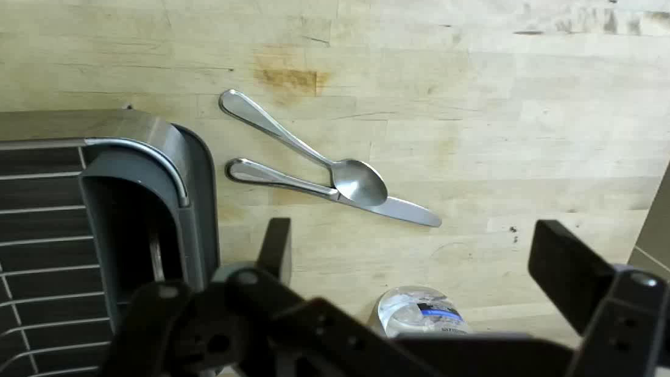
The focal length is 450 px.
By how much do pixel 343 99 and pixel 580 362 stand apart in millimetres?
373

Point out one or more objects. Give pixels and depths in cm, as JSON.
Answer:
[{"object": "spoon", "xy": [360, 182], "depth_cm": 47.3}, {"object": "drying rack", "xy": [132, 126], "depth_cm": 32.5}]

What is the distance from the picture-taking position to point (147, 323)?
0.314 feet

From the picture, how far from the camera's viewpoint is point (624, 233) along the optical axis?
591mm

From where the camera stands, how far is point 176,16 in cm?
36.9

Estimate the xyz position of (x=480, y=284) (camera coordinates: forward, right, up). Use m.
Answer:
(0.579, 0.187, -0.123)

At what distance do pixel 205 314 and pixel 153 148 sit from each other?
0.719ft

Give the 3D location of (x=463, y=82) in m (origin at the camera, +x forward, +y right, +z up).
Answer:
(0.449, 0.128, 0.106)

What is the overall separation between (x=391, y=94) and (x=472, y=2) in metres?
0.109

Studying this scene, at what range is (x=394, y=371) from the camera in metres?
0.075

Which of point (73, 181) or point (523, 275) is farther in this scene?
point (523, 275)

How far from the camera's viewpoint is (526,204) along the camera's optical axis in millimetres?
536

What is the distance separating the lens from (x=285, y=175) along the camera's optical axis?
0.454 m

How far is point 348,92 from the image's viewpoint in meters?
0.430

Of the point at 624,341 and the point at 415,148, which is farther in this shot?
the point at 415,148

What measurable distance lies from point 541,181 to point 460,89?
0.163 meters

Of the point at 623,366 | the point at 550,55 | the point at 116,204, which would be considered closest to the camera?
the point at 623,366

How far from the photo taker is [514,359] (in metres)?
0.090
